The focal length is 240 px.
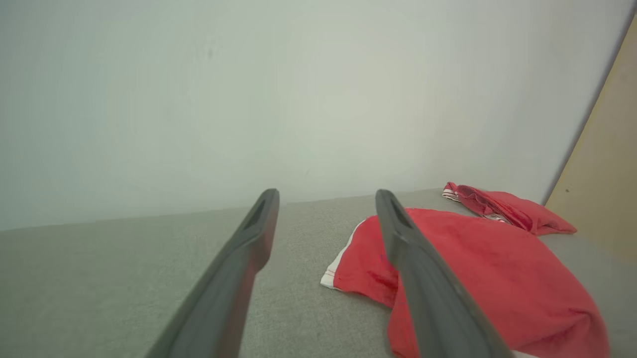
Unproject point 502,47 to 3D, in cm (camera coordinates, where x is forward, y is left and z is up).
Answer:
(69.3, -54.8, 42.2)

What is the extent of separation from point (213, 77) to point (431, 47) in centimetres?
54.2

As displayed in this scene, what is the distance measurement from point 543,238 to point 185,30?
736mm

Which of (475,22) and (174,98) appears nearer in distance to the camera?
(174,98)

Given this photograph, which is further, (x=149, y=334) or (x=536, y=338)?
(x=149, y=334)

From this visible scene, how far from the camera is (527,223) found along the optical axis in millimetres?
403

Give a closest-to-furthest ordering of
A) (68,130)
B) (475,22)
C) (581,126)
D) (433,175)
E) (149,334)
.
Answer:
(149,334), (68,130), (475,22), (433,175), (581,126)

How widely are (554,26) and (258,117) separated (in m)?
0.996

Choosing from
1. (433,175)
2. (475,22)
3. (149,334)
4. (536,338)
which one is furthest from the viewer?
(433,175)

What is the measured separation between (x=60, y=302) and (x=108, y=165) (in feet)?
1.106

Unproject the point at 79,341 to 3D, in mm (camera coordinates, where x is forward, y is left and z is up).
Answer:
(186, 196, -125)

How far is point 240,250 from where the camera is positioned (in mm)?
77

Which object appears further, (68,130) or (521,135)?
(521,135)

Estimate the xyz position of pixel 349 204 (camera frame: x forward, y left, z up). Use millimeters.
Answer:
(462, -60, -28)

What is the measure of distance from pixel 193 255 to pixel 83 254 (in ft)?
0.425

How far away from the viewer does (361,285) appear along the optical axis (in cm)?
25.3

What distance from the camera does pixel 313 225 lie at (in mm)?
374

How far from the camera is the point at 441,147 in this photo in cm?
76.2

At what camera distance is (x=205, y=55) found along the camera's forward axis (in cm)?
45.2

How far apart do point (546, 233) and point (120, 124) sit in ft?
2.653

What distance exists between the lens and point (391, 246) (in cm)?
8.9

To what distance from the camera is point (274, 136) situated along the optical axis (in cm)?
56.2

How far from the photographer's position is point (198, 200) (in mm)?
554
